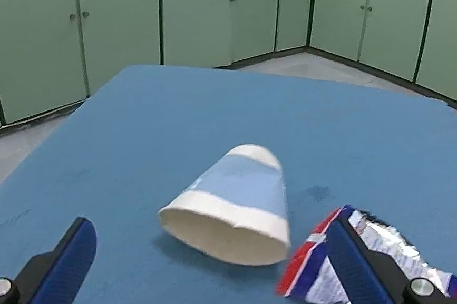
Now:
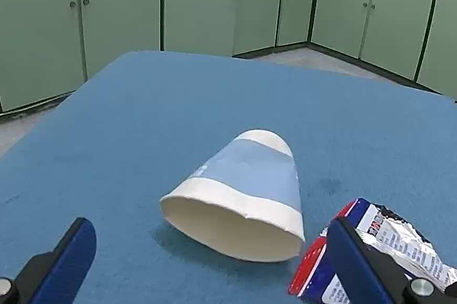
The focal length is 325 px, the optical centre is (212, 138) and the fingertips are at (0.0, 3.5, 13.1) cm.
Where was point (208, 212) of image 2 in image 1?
[201, 221]
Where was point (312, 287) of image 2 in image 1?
[299, 288]
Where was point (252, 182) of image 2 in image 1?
[241, 194]
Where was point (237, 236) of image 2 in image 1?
[228, 242]
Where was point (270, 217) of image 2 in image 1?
[256, 225]
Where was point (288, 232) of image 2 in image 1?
[274, 239]
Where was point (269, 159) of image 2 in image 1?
[258, 172]
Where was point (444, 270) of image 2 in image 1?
[425, 272]
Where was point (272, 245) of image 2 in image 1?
[261, 251]
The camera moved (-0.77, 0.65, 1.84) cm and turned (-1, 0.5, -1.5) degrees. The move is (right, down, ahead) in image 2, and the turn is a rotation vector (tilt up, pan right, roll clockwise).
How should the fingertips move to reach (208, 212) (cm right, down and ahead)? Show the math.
Match in image 1: (201, 221)
Lens distortion: small
With the camera's turn undone = (201, 221) rotated by (1, -0.5, 1.5) degrees = (196, 215)
Shift in x = 196 - 208 = -12 px
Pixels from centre = 196 - 212 = -16 px
Depth = (focal length * move right - pixels from centre * move ahead) / shift = (325 * (-0.77) - (-16) * 1.84) / (-12) = (-250.25 - (-29.44)) / (-12) = -220.81 / (-12) = 18.4 cm
Right of the camera = (x - centre x) * depth / focal length = (208 - 212) * 18.4 / 325 = -0.2 cm
Down from the camera = (y - centre y) * depth / focal length = (212 - 138) * 18.4 / 325 = 4.2 cm
From the fingertips = (right, down, depth) - fingertips = (-0.2, 4.2, 18.4) - (0.0, 3.5, 13.1) = (-0.2, 0.7, 5.3) cm
If I closed now, would that point be between the fingertips? no
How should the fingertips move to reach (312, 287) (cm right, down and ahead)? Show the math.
Match in image 1: (299, 288)
Lens distortion: too large to triangulate
Depth ≈ 15.6 cm
Right of the camera ≈ 5.4 cm
Down from the camera ≈ 8.0 cm
From the fingertips = (right, down, depth) - fingertips = (5.4, 8.0, 15.6) - (0.0, 3.5, 13.1) = (5.4, 4.5, 2.5) cm
If I closed now, would that point be between the fingertips? no
